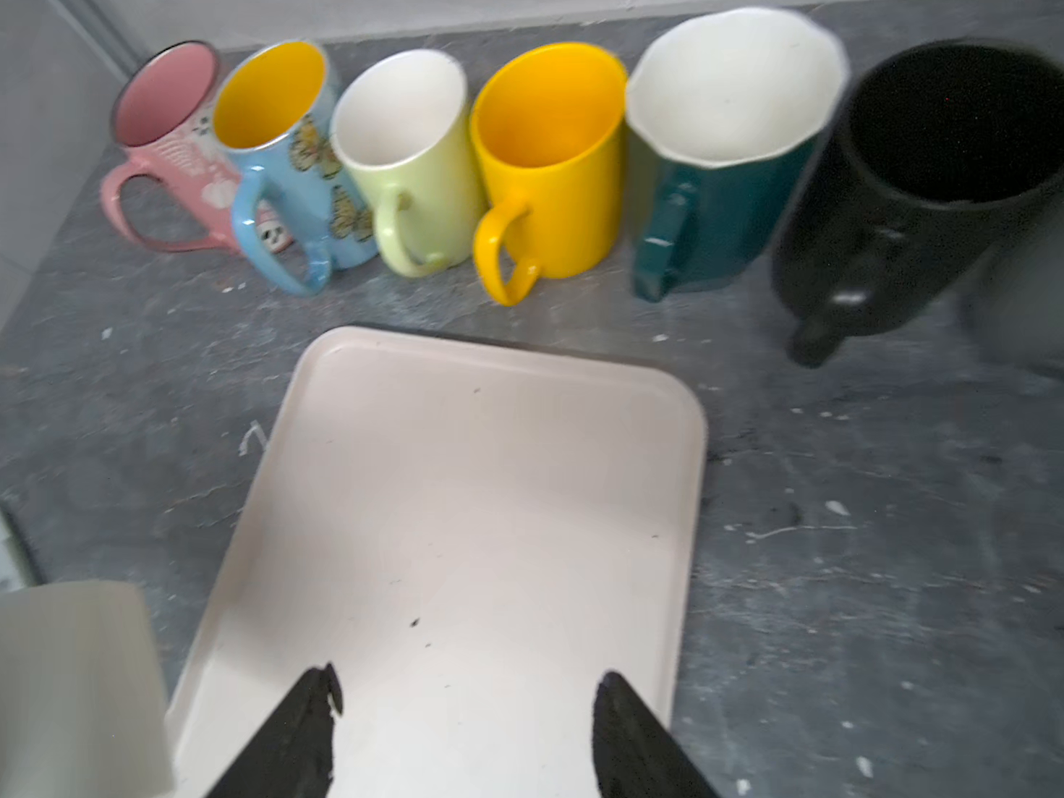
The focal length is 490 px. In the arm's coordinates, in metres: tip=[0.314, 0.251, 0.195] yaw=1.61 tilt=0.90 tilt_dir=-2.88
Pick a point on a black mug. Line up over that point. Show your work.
Black mug: at (963, 129)
Where the gripper would land: (550, 654)
Gap right in the image ≈ 0.211 m
Gap up in the image ≈ 0.205 m
Image right, in the arm's axes = (cos(yaw), sin(yaw)) = (cos(1.61), sin(1.61)) = (-0.039, 0.999)
Image up, in the arm's axes = (-sin(yaw), cos(yaw)) = (-0.999, -0.039)
Move = gap right × image right + gap up × image up = 0.211 × (-0.039, 0.999) + 0.205 × (-0.999, -0.039) = (-0.213, 0.203) m
New position = tip + move = (0.314, 0.251) + (-0.213, 0.203) = (0.101, 0.454) m
Distance to move = √((-0.213)² + 0.203²) = 0.294 m
Lined up already (within 0.02 m)? 0.294 ≥ 0.02, so no
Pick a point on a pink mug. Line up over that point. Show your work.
Pink mug: at (181, 155)
Where the gripper would land: (550, 654)
Gap right in the image ≈ -0.206 m
Gap up in the image ≈ 0.284 m
Image right, in the arm's axes = (cos(yaw), sin(yaw)) = (cos(1.61), sin(1.61)) = (-0.039, 0.999)
Image up, in the arm's axes = (-sin(yaw), cos(yaw)) = (-0.999, -0.039)
Move = gap right × image right + gap up × image up = -0.206 × (-0.039, 0.999) + 0.284 × (-0.999, -0.039) = (-0.276, -0.217) m
New position = tip + move = (0.314, 0.251) + (-0.276, -0.217) = (0.038, 0.034) m
Distance to move = √((-0.276)² + (-0.217)²) = 0.351 m
Lined up already (within 0.02 m)? 0.351 ≥ 0.02, so no
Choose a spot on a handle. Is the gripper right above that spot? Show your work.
Handle: at (509, 210)
Where the gripper would land: (550, 654)
Gap right in the image ≈ 0.004 m
Gap up in the image ≈ 0.203 m
Image right, in the arm's axes = (cos(yaw), sin(yaw)) = (cos(1.61), sin(1.61)) = (-0.039, 0.999)
Image up, in the arm's axes = (-sin(yaw), cos(yaw)) = (-0.999, -0.039)
Move = gap right × image right + gap up × image up = 0.004 × (-0.039, 0.999) + 0.203 × (-0.999, -0.039) = (-0.203, -0.004) m
New position = tip + move = (0.314, 0.251) + (-0.203, -0.004) = (0.111, 0.247) m
Distance to move = √((-0.203)² + (-0.004)²) = 0.203 m
Lined up (within 0.02 m)? 0.203 ≥ 0.02, so no
